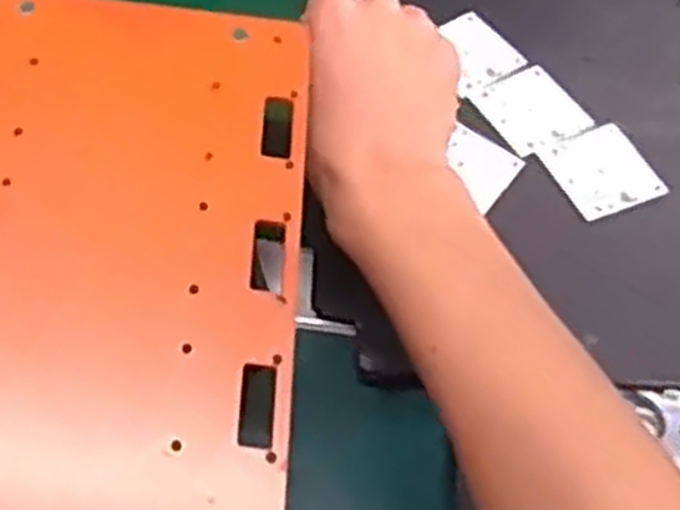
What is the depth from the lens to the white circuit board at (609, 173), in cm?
47.6
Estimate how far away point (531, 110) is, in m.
0.495
